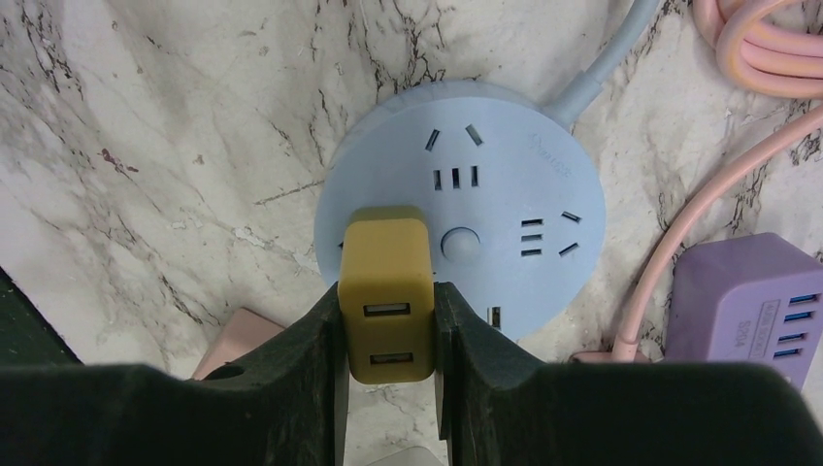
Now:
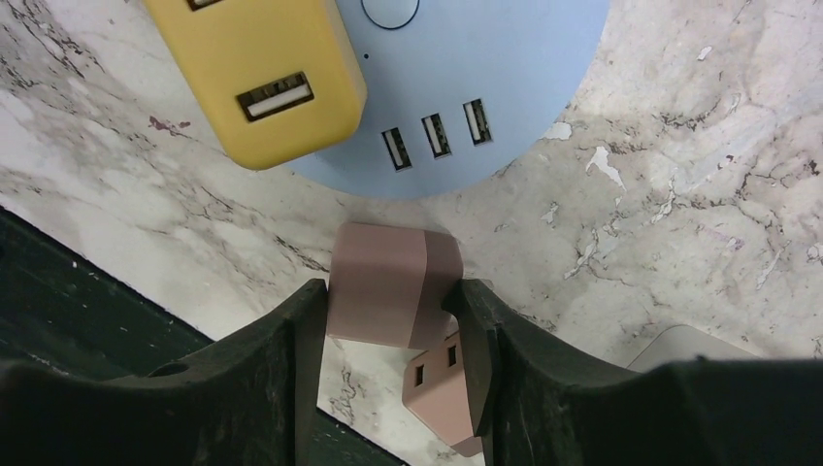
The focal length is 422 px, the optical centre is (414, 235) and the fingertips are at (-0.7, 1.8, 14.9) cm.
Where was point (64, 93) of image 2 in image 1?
[29, 90]
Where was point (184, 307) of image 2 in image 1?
[35, 286]
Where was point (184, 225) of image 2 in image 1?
[81, 231]
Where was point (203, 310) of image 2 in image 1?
[54, 296]
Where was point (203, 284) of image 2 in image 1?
[68, 278]
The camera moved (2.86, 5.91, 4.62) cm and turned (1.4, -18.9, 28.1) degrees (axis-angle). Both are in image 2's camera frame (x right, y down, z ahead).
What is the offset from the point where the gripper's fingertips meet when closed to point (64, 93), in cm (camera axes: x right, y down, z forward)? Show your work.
In image 1: (29, 90)
Lens distortion: small
Corrected for the turn = (29, 90) rotated by (-1.4, 18.9, -28.1) degrees = (214, 257)
Parallax in y = 257 − 93 = 164 px
Pixels from centre = 257 − 235 = 22 px
Depth = (focal length × move down − pixels from centre × move ahead) ÷ parallax = (422 × 5.91 − 22 × 4.62) ÷ 164 = (2494.02 − 101.64) ÷ 164 = 2392.38 ÷ 164 = 14.6 cm
Right of the camera ≈ -12.3 cm
Down from the camera ≈ -5.0 cm
From the fingertips = (right, down, depth) − fingertips = (-12.3, -5.0, 14.6) − (-0.7, 1.8, 14.9) = (-11.6, -6.8, -0.3) cm
Between the fingers? no
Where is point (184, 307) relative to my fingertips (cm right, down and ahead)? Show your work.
In image 1: (35, 286)
Lens distortion: small
Corrected for the turn = (35, 286) rotated by (-1.4, 18.9, -28.1) degrees = (284, 399)
Parallax in x = 284 − 184 = 100 px
Pixels from centre = 284 − 414 = -130 px
Depth = (focal length × move right − pixels from centre × move ahead) ÷ parallax = (422 × 2.86 − (-130) × 4.62) ÷ 100 = (1206.92 − (-600.6)) ÷ 100 = 1807.52 ÷ 100 = 18.1 cm
Right of the camera = (x − centre x) × depth ÷ focal length = (184 − 414) × 18.1 ÷ 422 = -9.9 cm
Down from the camera = (y − centre y) × depth ÷ focal length = (307 − 235) × 18.1 ÷ 422 = 3.1 cm
From the fingertips = (right, down, depth) − fingertips = (-9.9, 3.1, 18.1) − (-0.7, 1.8, 14.9) = (-9.2, 1.3, 3.2) cm
Between the fingers? no
